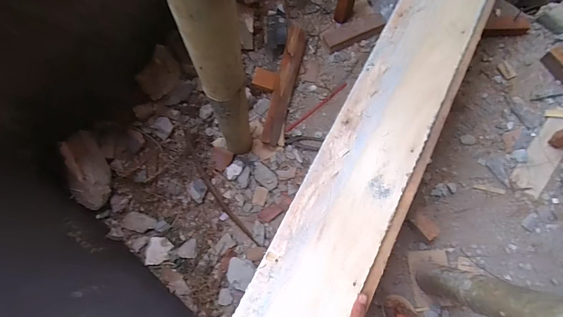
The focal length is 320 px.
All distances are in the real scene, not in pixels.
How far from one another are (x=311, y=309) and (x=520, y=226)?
78.8 cm

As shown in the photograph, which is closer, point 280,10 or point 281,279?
point 281,279

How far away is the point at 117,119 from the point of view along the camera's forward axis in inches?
39.74

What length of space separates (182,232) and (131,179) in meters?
0.227

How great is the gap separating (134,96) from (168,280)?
58.3cm

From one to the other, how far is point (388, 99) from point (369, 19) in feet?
1.995

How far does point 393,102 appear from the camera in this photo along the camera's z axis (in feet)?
1.746

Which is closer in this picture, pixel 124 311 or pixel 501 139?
pixel 124 311

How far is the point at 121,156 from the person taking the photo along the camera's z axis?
977 millimetres

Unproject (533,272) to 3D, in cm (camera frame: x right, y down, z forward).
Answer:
(71.1, 32.1, 88.5)

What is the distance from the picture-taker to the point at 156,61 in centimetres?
96.5

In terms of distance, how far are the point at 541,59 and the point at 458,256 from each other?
2.196 ft

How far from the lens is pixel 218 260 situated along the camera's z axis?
2.959 feet

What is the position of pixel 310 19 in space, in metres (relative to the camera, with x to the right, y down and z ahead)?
(0.096, -0.463, 1.049)

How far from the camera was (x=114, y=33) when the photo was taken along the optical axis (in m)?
0.898

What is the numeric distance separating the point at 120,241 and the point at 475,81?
1.173 m

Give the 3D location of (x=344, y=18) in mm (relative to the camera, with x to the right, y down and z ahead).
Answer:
(205, -450, 1011)

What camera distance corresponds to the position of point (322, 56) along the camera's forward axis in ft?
3.398

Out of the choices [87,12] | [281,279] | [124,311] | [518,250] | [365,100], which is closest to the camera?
[281,279]

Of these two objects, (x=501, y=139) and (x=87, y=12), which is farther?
(x=501, y=139)

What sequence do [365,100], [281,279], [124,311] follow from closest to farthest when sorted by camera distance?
[281,279] < [365,100] < [124,311]

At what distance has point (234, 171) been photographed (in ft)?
3.154

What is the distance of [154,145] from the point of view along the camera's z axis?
993mm
